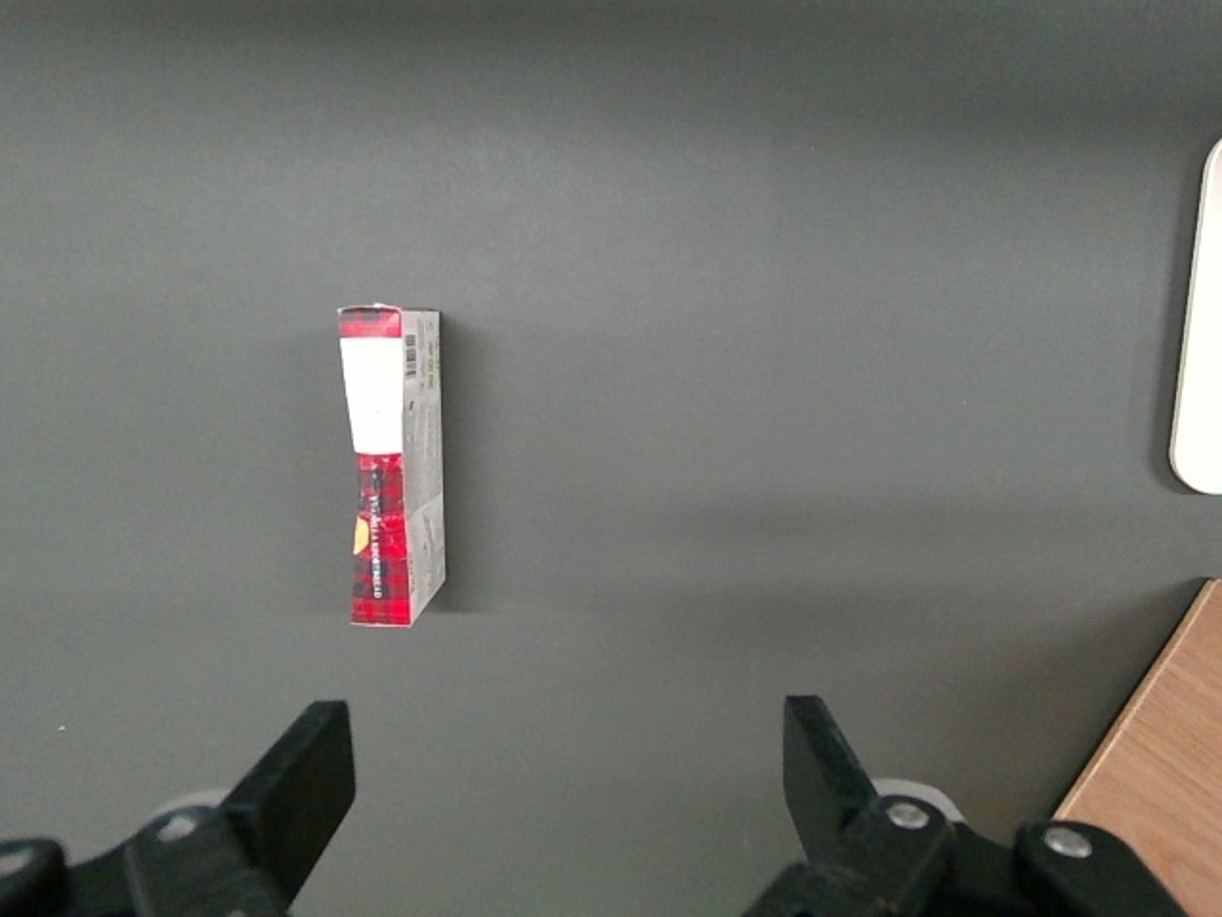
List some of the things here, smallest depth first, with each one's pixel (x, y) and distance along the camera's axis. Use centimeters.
1. red plaid box: [390, 356], 44.7 cm
2. wooden board: [1154, 782], 53.3 cm

